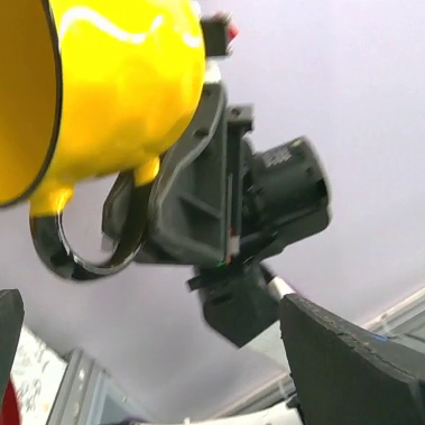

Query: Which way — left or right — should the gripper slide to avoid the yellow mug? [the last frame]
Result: right
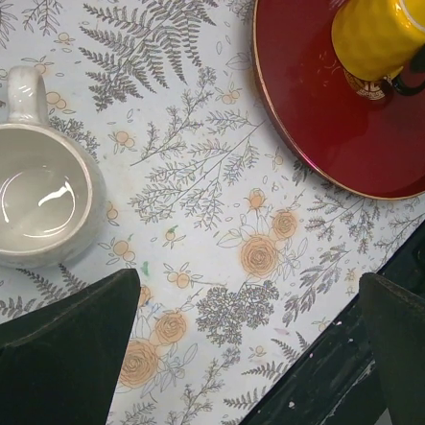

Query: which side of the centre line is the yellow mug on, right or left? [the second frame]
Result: right
